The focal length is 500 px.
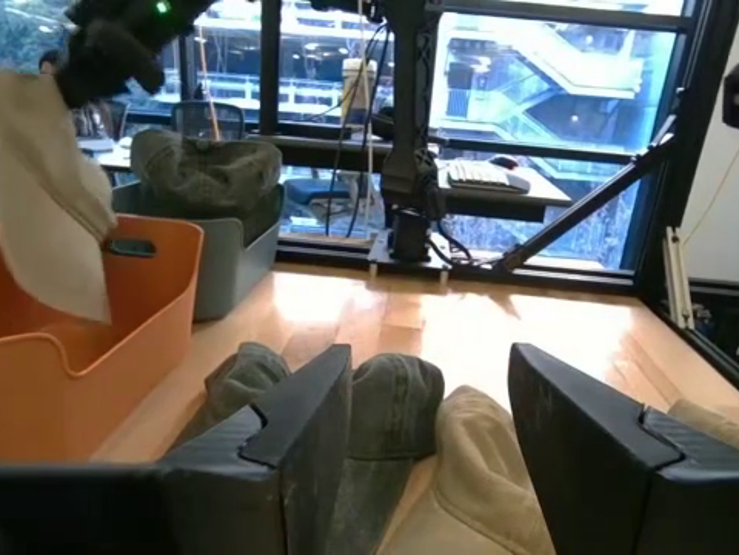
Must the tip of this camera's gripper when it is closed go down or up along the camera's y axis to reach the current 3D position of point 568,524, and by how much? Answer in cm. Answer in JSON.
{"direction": "down", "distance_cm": 1.9}

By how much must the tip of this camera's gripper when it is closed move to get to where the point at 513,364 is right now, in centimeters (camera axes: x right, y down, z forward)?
(1.5, -0.3, -0.8)

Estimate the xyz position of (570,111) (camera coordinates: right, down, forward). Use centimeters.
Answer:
(126.1, -103.6, 308.1)

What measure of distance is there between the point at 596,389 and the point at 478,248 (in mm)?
802

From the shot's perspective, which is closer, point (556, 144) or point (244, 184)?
point (244, 184)

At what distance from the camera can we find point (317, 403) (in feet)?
0.250

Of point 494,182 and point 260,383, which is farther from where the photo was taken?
point 494,182

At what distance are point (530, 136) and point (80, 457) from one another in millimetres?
3260

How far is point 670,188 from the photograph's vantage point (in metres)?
0.672

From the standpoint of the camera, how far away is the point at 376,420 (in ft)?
1.097

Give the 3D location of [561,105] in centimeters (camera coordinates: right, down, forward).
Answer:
(120.3, -107.5, 308.5)

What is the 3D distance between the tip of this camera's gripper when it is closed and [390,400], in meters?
0.234

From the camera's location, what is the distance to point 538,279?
73.8 cm

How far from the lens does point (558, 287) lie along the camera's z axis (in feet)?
2.419

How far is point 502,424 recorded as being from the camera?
31.5 cm

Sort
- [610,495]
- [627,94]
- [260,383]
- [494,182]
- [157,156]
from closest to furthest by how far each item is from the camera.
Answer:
[610,495] < [260,383] < [157,156] < [494,182] < [627,94]

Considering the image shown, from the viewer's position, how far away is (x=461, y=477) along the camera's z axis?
0.275 meters

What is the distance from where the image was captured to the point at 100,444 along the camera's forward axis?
0.345m

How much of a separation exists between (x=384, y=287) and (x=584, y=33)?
117.00 inches

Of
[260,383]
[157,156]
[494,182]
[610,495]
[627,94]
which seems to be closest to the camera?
[610,495]

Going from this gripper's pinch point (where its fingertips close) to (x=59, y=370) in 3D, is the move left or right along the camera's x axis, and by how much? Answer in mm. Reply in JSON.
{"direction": "left", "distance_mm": 184}

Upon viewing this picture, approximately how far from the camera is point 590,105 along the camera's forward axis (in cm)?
304.8

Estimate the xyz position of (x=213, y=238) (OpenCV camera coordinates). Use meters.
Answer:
(-0.159, -0.040, 0.517)

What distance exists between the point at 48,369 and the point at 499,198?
39.75 inches

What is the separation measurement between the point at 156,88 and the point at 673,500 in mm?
424

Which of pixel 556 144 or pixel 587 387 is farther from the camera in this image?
pixel 556 144

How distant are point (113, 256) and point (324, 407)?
488mm
